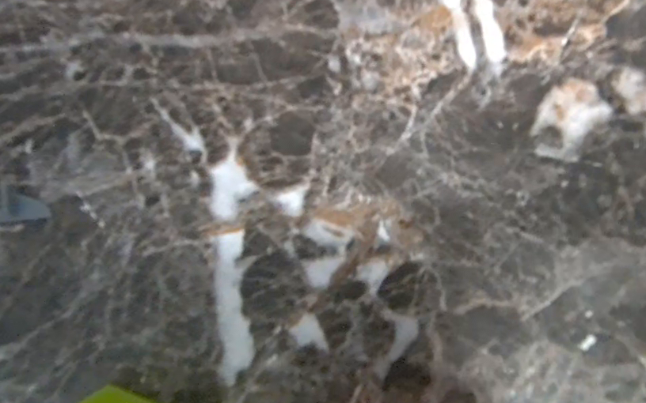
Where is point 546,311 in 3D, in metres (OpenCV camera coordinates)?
(0.043, 0.020, 0.096)

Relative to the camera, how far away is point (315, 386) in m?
0.10

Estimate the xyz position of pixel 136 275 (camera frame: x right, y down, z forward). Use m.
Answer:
(-0.033, 0.012, 0.103)

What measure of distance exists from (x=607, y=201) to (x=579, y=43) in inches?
1.17

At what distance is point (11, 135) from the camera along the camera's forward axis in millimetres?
106

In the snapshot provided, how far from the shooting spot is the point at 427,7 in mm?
101

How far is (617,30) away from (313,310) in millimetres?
78

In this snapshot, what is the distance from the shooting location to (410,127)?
0.328ft

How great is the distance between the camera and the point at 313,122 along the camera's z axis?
4.00 inches

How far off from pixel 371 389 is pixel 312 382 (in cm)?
1.1

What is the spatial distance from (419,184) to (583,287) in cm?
3.7

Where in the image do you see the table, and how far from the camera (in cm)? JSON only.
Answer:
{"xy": [398, 63], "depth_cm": 10.1}

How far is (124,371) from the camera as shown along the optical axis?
0.10 metres

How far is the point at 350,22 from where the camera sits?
0.334 feet

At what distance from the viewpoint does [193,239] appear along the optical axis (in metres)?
0.10
